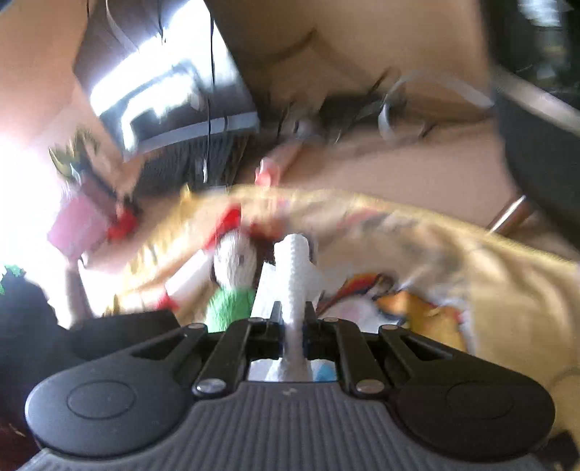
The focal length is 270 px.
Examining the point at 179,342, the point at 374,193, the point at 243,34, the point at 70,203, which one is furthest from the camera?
the point at 70,203

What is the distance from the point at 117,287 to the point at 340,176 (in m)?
0.426

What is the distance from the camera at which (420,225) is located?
23.6 centimetres

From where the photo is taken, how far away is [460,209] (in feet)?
0.739

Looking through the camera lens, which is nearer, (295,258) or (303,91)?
(295,258)

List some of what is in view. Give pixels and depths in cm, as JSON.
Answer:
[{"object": "white cloth", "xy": [295, 275], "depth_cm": 12.9}, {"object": "yellow blanket", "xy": [508, 290], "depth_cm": 15.9}, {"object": "crochet doll", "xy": [236, 268], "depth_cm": 22.8}]

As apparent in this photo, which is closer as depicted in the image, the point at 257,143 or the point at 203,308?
the point at 203,308

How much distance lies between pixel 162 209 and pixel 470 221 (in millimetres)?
537

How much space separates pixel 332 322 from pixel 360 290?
13.9 centimetres

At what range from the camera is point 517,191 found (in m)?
0.150

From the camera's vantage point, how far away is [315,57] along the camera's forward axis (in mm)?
350

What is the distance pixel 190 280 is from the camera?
300 millimetres

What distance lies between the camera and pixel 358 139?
36.1cm

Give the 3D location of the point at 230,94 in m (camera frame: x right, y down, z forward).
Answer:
(-0.077, -0.197, 0.312)

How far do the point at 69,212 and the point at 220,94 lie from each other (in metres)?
0.544

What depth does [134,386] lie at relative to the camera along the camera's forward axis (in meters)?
0.045

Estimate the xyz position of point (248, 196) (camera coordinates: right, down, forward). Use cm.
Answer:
(-6.0, -7.0, 39.5)

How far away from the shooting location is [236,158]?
435mm
